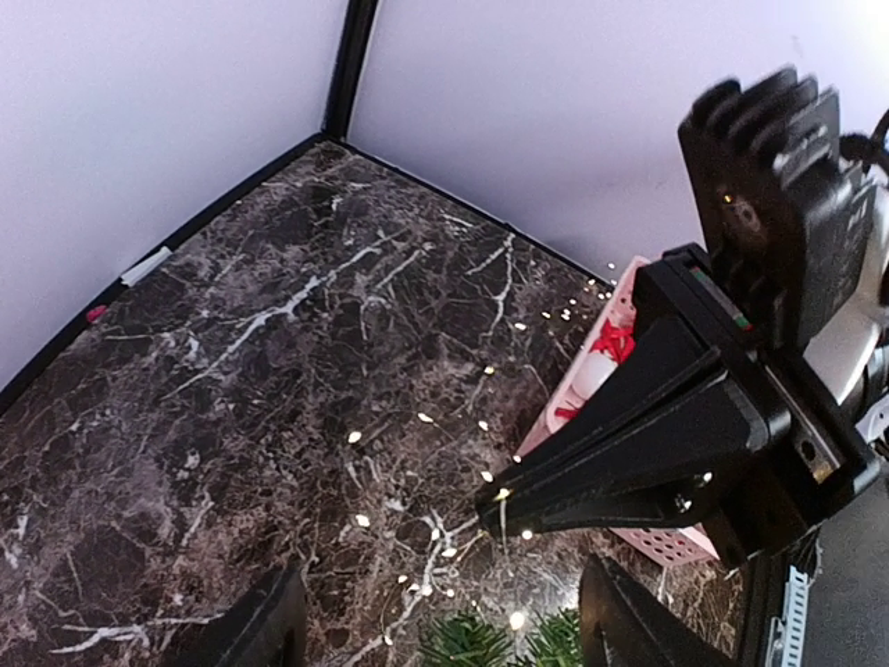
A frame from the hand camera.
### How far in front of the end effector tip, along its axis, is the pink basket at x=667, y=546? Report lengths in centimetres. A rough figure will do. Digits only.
19

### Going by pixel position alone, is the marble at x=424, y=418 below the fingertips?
No.

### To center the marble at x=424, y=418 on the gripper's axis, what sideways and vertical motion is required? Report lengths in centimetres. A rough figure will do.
1 to the left, 15 down

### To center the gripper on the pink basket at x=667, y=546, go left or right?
right

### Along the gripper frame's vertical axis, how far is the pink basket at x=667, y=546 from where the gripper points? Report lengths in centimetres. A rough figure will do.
23 down

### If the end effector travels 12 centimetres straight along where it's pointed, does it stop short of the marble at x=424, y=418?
Yes.

